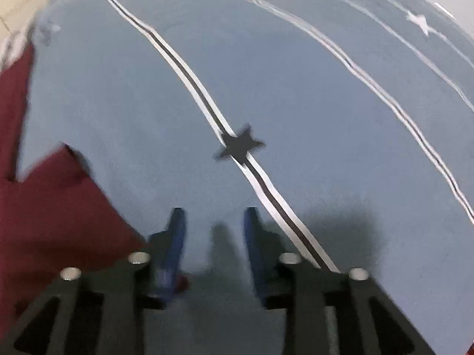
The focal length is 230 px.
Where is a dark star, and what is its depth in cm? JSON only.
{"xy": [237, 147], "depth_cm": 20.1}
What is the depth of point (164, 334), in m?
0.136
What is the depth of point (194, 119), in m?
0.221
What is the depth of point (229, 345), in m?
0.127
